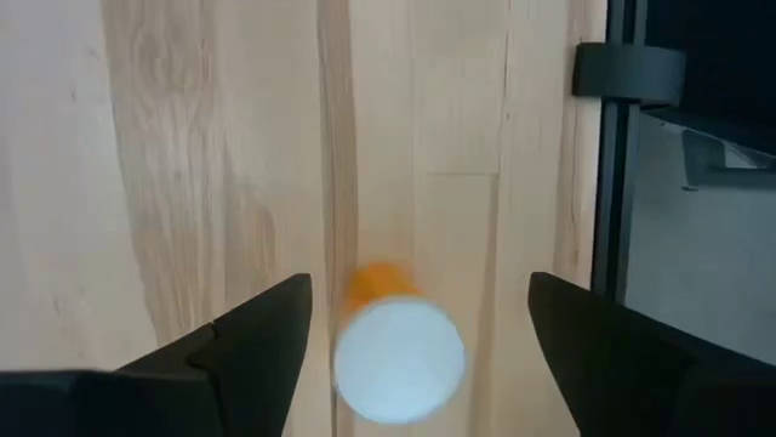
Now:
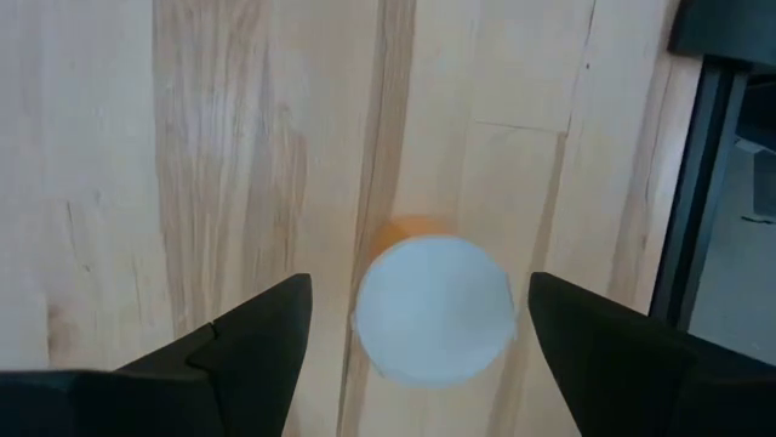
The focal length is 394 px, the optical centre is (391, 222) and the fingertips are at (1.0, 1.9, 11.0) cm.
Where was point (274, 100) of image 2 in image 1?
[237, 179]
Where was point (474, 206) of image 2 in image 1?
[428, 249]
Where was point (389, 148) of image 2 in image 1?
[347, 208]
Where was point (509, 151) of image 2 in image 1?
[451, 195]
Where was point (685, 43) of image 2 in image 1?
[584, 87]
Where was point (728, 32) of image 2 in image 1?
[615, 75]
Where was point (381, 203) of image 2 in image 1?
[346, 259]
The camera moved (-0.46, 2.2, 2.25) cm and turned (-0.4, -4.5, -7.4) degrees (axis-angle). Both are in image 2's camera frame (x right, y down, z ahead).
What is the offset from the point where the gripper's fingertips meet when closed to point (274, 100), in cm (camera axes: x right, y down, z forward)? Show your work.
In image 1: (237, 179)
Lens distortion: small
Without the rotation = (237, 179) rotated by (0.4, 4.5, 7.4) degrees = (278, 160)
Shift in y = 160 − 100 = 60 px
Pixels from centre = 160 − 222 = -62 px
Depth = (focal length × move down − pixels from centre × move ahead) / shift = (394 × 2.2 − (-62) × 2.25) / 60 = (866.8 − (-139.5)) / 60 = 1006.3 / 60 = 16.8 cm
Right of the camera = (x − centre x) × depth / focal length = (274 − 391) × 16.8 / 394 = -5.0 cm
Down from the camera = (y − centre y) × depth / focal length = (100 − 222) × 16.8 / 394 = -5.2 cm
Offset = (right, down, depth) − fingertips = (-5.0, -5.2, 16.8) − (1.0, 1.9, 11.0) = (-6.0, -7.1, 5.8) cm
Would closing now pinch that exact spot? no
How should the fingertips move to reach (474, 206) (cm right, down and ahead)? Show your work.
In image 1: (428, 249)
Lens distortion: small
Without the rotation = (428, 249) rotated by (0.4, 4.5, 7.4) degrees = (456, 253)
Shift in y = 253 − 206 = 47 px
Pixels from centre = 253 − 222 = 31 px
Depth = (focal length × move down − pixels from centre × move ahead) / shift = (394 × 2.2 − 31 × 2.25) / 47 = (866.8 − 69.75) / 47 = 797.05 / 47 = 17.0 cm
Right of the camera = (x − centre x) × depth / focal length = (474 − 391) × 17.0 / 394 = 3.6 cm
Down from the camera = (y − centre y) × depth / focal length = (206 − 222) × 17.0 / 394 = -0.7 cm
Offset = (right, down, depth) − fingertips = (3.6, -0.7, 17.0) − (1.0, 1.9, 11.0) = (2.6, -2.6, 6.0) cm
Would closing now pinch that exact spot? no
